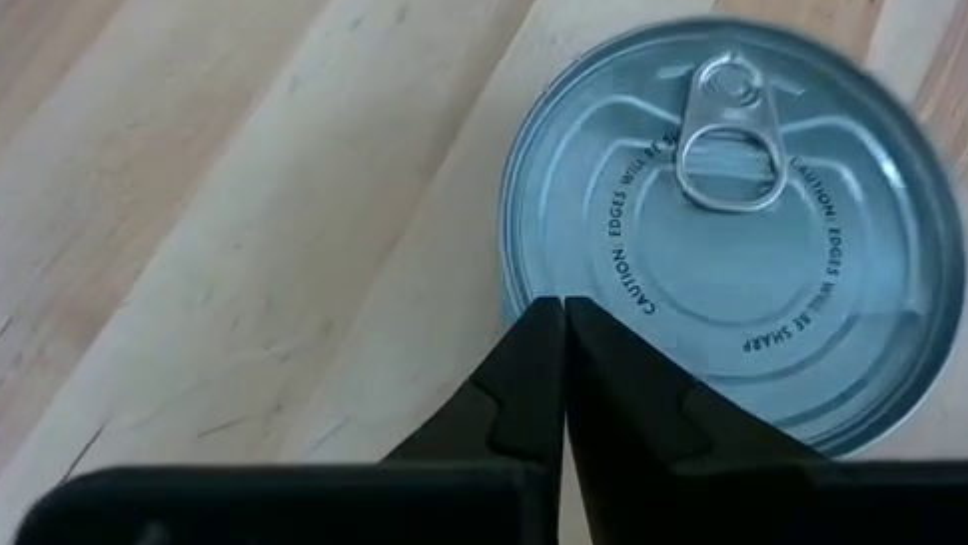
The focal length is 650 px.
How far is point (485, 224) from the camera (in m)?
0.141
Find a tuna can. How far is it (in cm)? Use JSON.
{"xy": [727, 200], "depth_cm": 11.4}
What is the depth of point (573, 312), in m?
0.098
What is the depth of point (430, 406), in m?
0.129
